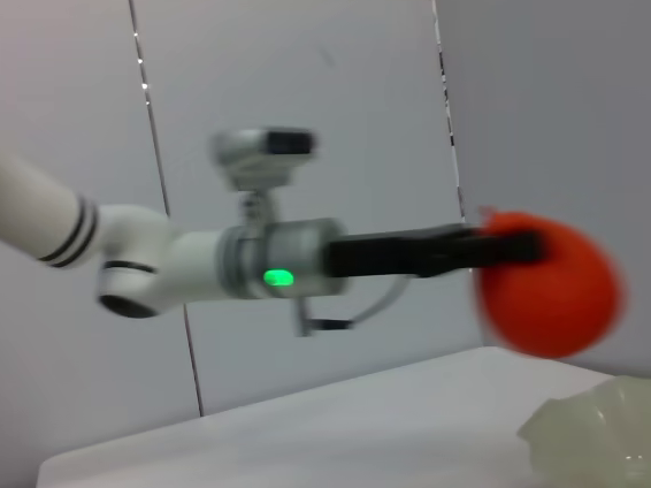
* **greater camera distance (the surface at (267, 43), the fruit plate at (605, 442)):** The surface at (267, 43)
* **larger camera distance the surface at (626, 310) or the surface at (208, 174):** The surface at (208, 174)
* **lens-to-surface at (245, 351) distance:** 89 cm
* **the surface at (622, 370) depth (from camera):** 77 cm
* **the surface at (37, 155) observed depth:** 79 cm
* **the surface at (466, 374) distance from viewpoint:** 87 cm
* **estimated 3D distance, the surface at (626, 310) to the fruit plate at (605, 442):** 26 cm
